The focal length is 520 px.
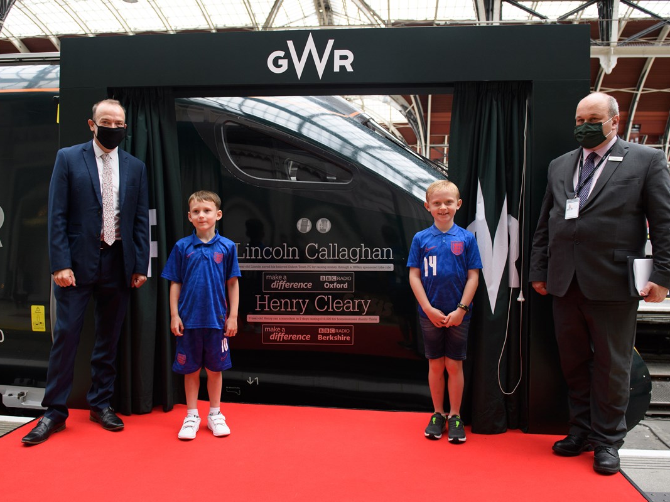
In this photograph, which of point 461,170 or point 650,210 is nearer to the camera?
point 650,210

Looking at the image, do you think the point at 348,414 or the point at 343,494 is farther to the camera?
the point at 348,414

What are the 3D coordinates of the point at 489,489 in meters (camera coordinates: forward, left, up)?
(2.51, -0.75, -1.16)

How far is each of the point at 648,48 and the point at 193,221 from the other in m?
15.6

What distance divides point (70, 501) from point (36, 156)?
2.63 metres

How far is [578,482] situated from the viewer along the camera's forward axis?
258 cm

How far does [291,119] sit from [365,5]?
15.2 meters

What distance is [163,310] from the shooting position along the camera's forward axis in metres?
3.55

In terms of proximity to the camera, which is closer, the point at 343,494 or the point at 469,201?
the point at 343,494

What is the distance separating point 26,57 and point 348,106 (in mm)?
2812

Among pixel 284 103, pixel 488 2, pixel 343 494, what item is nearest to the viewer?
pixel 343 494

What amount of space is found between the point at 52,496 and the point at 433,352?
6.78 ft

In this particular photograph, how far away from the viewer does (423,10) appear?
69.1 feet

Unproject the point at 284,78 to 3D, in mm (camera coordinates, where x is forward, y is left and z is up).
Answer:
(3349, 322, 1111)

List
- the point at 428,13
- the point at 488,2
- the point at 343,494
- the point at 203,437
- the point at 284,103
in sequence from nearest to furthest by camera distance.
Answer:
the point at 343,494 → the point at 203,437 → the point at 284,103 → the point at 488,2 → the point at 428,13

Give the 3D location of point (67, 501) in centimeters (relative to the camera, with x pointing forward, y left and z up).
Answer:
(241, 123, -115)

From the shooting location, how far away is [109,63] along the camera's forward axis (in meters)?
3.49

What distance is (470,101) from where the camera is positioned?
3.32 metres

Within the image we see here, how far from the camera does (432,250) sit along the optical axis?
302 centimetres

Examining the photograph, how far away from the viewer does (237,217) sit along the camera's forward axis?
12.1ft

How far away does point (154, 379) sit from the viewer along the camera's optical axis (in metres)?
3.61

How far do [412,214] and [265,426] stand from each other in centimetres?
168

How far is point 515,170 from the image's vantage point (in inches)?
129
